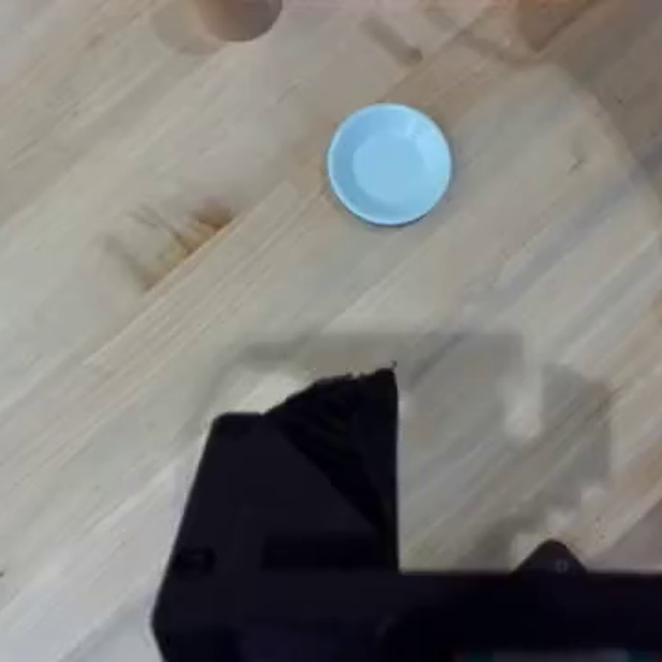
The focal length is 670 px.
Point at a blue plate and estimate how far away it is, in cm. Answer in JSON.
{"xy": [388, 164], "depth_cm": 43.5}
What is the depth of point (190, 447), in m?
0.42
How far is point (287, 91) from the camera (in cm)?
43.8
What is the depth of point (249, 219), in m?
0.43
